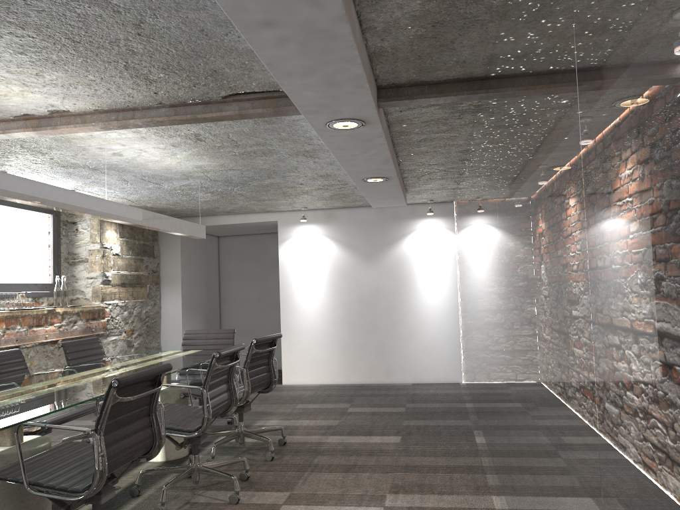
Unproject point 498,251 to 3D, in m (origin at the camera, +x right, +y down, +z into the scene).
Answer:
(0.71, -0.02, 2.66)

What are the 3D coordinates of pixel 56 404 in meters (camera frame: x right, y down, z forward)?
(-1.19, 0.63, 2.47)

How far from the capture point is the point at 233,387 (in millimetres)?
3640

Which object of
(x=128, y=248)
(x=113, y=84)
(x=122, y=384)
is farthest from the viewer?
(x=128, y=248)

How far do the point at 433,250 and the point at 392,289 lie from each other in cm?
68

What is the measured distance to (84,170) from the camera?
4641 mm

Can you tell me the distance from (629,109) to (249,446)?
4.04 m

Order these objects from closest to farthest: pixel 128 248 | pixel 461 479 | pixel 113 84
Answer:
1. pixel 113 84
2. pixel 461 479
3. pixel 128 248

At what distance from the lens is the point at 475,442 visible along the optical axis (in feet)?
14.1

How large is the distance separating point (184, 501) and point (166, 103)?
2173 millimetres

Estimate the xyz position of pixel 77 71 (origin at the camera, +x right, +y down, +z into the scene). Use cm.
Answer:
(-116, -81, 260)

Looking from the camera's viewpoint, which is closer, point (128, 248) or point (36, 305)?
point (36, 305)

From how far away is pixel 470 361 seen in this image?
516cm

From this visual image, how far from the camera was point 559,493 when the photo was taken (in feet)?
4.99

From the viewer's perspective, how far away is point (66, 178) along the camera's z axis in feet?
16.1

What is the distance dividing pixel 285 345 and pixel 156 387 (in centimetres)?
461

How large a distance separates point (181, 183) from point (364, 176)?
1.78 meters

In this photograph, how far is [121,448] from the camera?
7.97 feet

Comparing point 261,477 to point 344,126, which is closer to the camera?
point 344,126

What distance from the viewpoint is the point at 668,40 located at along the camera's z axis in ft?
2.39

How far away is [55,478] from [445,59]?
2390mm

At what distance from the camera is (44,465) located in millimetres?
2450

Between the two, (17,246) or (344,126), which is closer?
(344,126)
